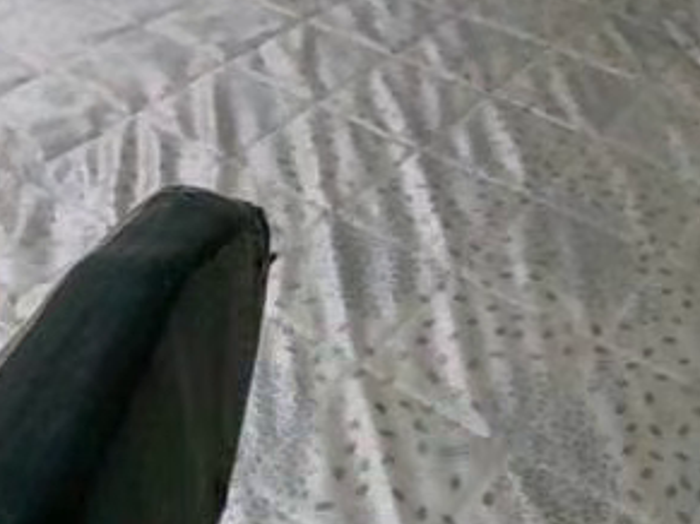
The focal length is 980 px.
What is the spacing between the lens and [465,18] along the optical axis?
2.720ft

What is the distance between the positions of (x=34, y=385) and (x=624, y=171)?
0.66 metres

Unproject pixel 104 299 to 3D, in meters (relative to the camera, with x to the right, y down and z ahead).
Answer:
(-0.018, 0.003, 0.076)

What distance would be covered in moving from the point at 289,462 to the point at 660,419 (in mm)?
198

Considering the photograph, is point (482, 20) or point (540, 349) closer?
point (540, 349)

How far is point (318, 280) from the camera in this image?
608 millimetres

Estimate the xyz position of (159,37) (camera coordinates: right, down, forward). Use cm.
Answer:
(-15.3, -18.3, 80.7)

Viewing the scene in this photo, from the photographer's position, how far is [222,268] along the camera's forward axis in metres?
0.09

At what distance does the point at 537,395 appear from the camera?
21.40 inches

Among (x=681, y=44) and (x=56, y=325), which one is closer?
(x=56, y=325)

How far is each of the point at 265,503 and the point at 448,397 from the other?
0.366 feet

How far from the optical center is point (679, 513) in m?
0.49

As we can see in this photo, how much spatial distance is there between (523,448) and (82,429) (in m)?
0.47

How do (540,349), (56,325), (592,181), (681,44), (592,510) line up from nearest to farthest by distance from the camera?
(56,325)
(592,510)
(540,349)
(592,181)
(681,44)

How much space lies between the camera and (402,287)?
60.4 cm

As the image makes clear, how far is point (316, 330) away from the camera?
0.58m

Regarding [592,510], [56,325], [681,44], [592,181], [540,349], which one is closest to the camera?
[56,325]

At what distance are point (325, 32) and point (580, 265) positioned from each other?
32.2 cm

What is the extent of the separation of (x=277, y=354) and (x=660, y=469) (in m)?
0.22

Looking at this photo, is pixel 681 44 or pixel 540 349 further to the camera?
pixel 681 44

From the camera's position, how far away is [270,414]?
1.768 ft

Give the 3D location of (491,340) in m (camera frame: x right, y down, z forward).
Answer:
(0.083, 0.045, 0.573)

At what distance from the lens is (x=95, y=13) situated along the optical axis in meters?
0.83
